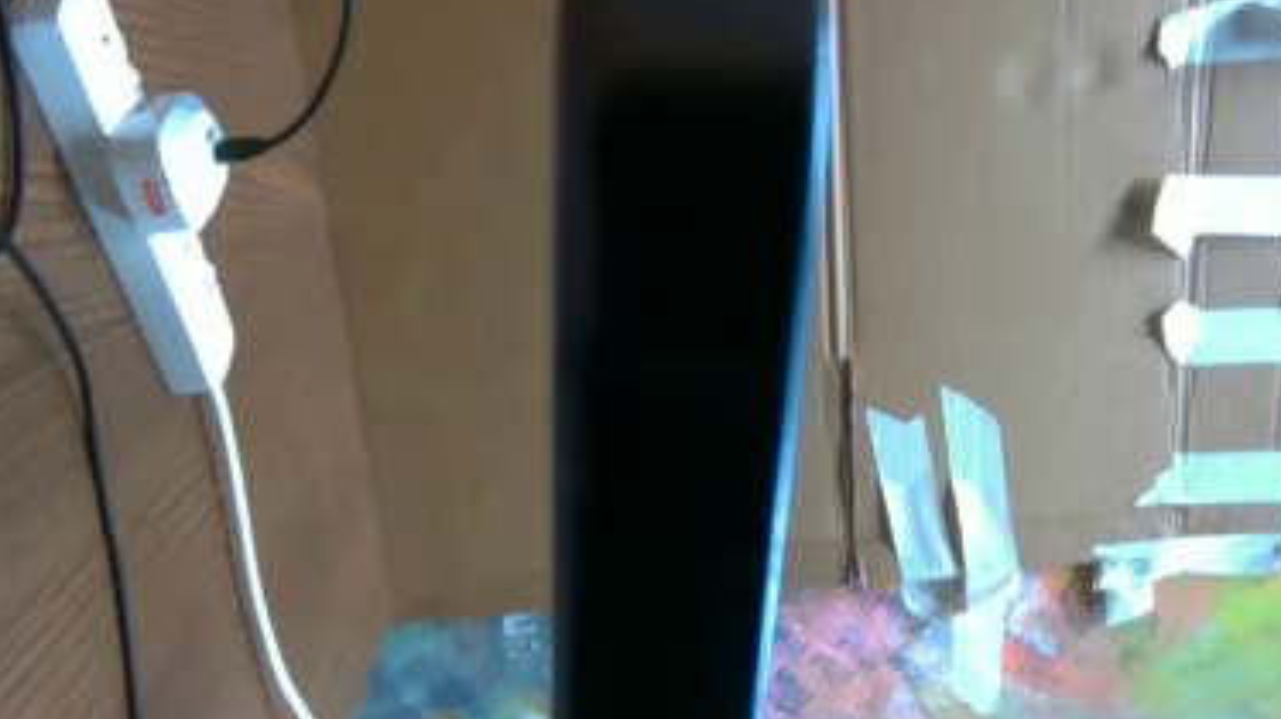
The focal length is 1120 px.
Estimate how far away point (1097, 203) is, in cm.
95.0
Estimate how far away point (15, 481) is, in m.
0.433
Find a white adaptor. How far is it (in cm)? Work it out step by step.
Pixel: (131, 138)
Opposite edges: (83, 208), (211, 149)
Apparent span = sqrt((211 - 83)**2 + (208 - 149)**2) = 141 px
Physical span ~ 6.4 cm
Depth = focal length * physical span / apparent span = 1120 * 6.4 / 141 = 50.8 cm
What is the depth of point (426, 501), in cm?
104.0
